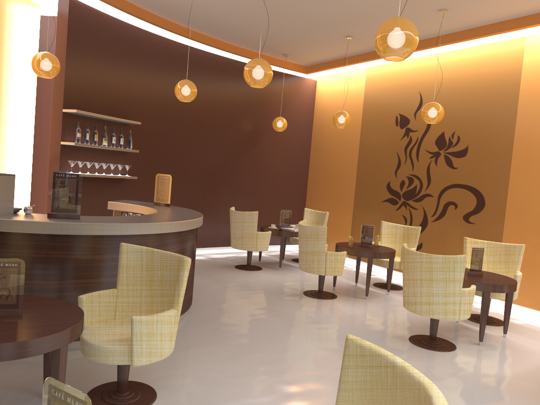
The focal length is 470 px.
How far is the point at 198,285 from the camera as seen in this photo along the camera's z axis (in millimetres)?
6526

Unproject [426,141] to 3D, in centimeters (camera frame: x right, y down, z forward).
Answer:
(266, -104, 794)

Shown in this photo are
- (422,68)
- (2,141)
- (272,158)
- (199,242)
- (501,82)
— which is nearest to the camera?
(2,141)

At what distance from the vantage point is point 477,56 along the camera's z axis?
722 cm

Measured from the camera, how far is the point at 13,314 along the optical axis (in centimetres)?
273

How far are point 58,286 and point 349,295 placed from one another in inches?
162

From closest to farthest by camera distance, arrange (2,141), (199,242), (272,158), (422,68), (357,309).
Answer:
(357,309), (2,141), (422,68), (199,242), (272,158)

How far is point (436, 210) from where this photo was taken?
7728 millimetres

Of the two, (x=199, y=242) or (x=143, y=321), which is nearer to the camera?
(x=143, y=321)

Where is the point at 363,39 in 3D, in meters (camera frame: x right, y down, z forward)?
(1.56, -2.72, 7.79)

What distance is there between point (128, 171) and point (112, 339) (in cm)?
496

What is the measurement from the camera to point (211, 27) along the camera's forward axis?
310 inches

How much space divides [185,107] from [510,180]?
545 centimetres

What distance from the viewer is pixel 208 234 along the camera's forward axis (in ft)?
29.9

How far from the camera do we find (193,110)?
8.59 meters

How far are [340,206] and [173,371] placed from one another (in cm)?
644

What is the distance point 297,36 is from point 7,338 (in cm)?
683

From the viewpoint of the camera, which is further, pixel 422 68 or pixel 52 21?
pixel 422 68

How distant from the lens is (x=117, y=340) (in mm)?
3048

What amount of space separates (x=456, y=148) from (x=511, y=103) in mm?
1043

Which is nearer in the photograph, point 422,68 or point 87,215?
point 87,215

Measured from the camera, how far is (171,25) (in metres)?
7.72

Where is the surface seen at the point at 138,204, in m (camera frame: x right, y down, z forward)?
(-1.67, 0.03, 5.95)
